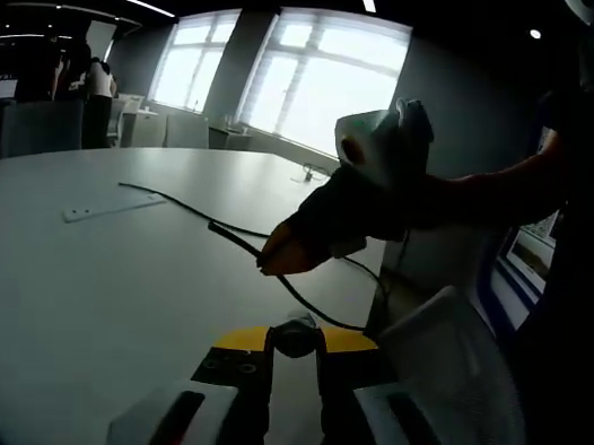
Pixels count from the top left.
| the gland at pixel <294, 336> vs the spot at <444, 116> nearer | gland at pixel <294, 336> |
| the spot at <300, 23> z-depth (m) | 2.32 |
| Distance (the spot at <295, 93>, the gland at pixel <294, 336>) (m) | 2.91 |
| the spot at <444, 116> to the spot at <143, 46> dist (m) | 6.21 |
